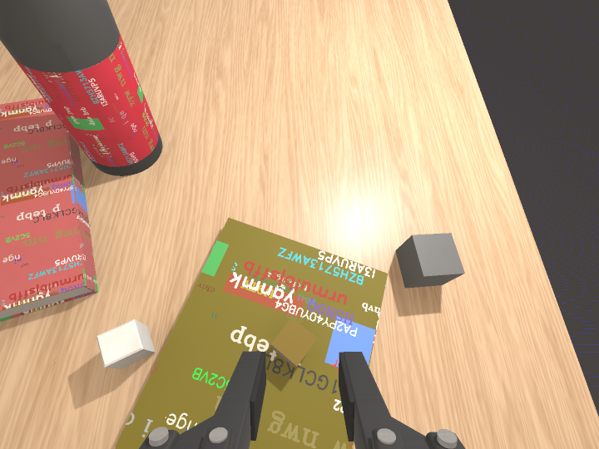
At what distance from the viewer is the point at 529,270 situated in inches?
12.30

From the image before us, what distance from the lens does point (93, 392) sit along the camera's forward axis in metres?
0.226

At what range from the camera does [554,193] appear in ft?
5.144

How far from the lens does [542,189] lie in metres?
1.568

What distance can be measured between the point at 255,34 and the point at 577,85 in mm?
2450

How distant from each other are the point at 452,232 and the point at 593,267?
158.4cm

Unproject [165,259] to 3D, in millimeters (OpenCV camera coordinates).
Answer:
(-115, 30, 274)

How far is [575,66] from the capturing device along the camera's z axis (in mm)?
2069

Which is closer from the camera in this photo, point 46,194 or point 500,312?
point 46,194

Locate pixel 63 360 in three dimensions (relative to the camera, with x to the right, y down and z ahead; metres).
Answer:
(-0.172, 0.099, 0.232)

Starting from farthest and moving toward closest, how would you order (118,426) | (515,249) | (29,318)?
(515,249) > (29,318) > (118,426)

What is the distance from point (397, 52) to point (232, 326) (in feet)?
1.353

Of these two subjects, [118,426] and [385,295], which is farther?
[385,295]

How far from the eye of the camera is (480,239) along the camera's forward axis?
322 mm

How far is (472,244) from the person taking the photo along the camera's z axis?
0.318 meters

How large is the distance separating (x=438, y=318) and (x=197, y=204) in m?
0.240

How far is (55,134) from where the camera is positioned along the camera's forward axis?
291mm

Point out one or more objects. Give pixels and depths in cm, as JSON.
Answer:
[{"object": "book", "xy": [250, 318], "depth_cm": 24.9}, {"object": "block", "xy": [293, 342], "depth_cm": 22.7}, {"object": "bottle", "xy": [84, 78], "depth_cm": 21.1}]
